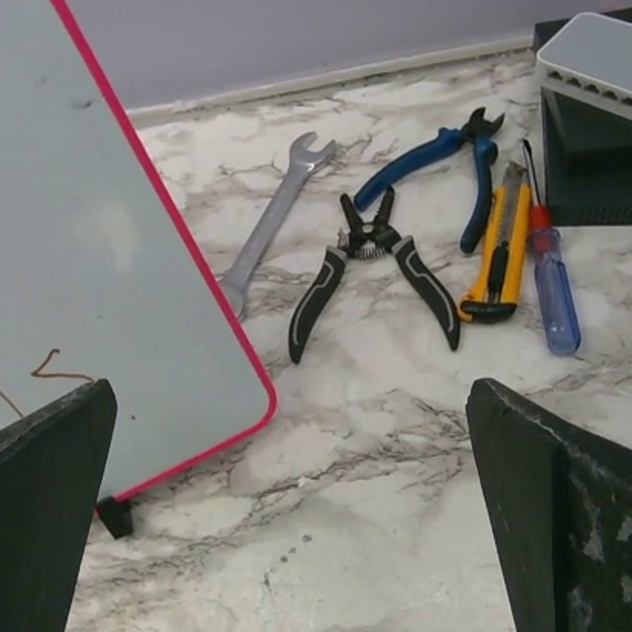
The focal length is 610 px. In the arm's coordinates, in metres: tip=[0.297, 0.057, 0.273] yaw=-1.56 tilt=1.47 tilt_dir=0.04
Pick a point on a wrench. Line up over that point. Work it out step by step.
Wrench: pixel (305, 162)
Spot straight below the gripper: (400, 588)
Offset right in the image ≈ -0.054 m
Offset up in the image ≈ 0.365 m
Image right, in the arm's axes = (cos(yaw), sin(yaw)) = (cos(-1.56), sin(-1.56)) = (0.011, -1.000)
Image up, in the arm's axes = (-sin(yaw), cos(yaw)) = (1.000, 0.011)
Move = offset right * image right + offset up * image up = -0.054 * (0.011, -1.000) + 0.365 * (1.000, 0.011) = (0.364, 0.058) m
Target = tip + move = (0.297, 0.057) + (0.364, 0.058) = (0.661, 0.115) m
Distance to move = sqrt(0.364^2 + 0.058^2) = 0.369 m
Already lined up (within 0.02 m)? 0.369 >= 0.02, so no
